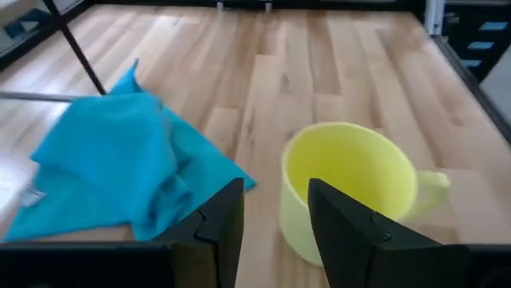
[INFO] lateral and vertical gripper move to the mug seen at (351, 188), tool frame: 6.7 centimetres right, then 4.9 centimetres down
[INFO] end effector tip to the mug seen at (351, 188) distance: 12.3 centimetres
